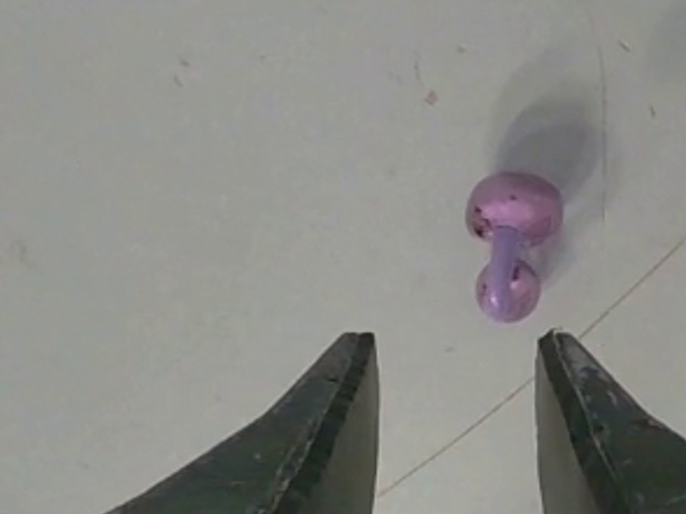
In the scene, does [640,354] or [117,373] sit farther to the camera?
[117,373]

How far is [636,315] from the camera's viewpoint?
0.19 metres

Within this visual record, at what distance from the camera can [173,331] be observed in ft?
0.75

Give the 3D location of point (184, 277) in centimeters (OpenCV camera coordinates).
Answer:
(-3.3, 0.4, 22.2)

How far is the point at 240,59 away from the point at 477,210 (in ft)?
0.18

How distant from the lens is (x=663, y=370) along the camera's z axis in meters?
0.20

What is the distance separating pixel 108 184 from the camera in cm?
21.9

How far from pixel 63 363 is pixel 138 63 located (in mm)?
77

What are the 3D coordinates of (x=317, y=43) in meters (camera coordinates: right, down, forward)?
(-0.004, -0.041, 0.192)

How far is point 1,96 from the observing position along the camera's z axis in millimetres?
218

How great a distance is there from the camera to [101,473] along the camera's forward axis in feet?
0.83

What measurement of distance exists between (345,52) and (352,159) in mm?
21

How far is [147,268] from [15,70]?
4.9 cm

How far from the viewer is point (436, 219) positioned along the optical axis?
19.9 cm

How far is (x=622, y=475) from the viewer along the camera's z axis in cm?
8.8

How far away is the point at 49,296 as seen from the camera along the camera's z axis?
23.5cm

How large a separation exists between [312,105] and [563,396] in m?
0.10

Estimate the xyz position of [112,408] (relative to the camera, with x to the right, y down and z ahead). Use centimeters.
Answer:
(-5.3, 3.5, 24.3)

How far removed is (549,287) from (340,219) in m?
0.04

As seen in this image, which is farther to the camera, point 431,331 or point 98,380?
point 98,380
